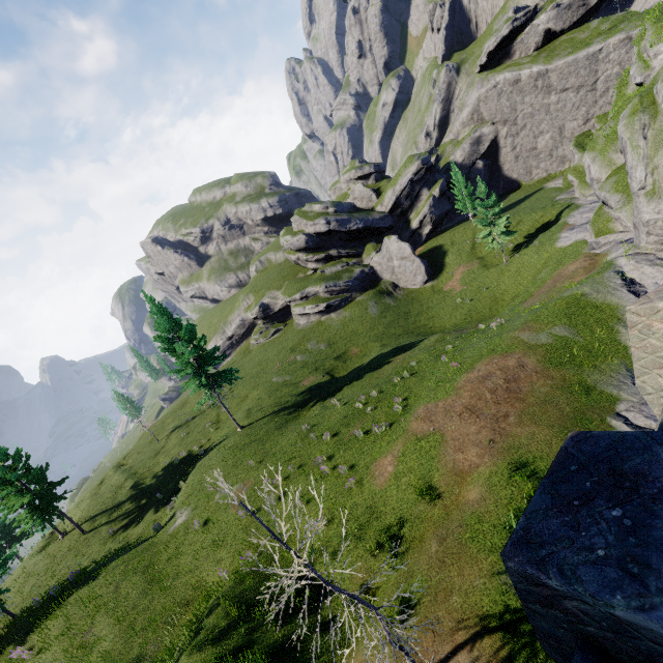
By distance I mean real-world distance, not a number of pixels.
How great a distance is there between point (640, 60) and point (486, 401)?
41.8m

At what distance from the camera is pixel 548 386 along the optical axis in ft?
55.0

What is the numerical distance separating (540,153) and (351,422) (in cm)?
5687

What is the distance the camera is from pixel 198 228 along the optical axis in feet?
249

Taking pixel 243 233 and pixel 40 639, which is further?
pixel 243 233

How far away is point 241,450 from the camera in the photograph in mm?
28328

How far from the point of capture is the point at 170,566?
20.3 meters

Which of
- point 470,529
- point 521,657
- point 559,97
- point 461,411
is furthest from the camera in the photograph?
point 559,97

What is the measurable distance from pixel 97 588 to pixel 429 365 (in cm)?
2700

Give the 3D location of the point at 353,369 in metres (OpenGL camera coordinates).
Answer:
(2.49, -4.23, -37.09)

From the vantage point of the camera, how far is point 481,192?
3850 centimetres

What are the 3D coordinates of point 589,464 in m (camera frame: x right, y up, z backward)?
(2.00, -1.03, -2.57)

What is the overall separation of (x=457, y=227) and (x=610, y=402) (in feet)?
153

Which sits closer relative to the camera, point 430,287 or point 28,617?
point 28,617

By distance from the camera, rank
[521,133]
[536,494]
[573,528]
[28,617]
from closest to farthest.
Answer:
[573,528], [536,494], [28,617], [521,133]

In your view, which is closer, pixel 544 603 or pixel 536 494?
pixel 544 603

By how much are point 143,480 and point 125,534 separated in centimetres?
707

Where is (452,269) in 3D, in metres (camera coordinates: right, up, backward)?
(17.90, 9.14, -49.16)

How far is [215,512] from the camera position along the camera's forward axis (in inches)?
885

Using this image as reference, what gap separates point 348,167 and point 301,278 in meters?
26.2

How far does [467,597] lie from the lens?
10.3 metres

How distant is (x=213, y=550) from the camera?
63.9 feet

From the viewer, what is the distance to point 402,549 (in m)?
13.7
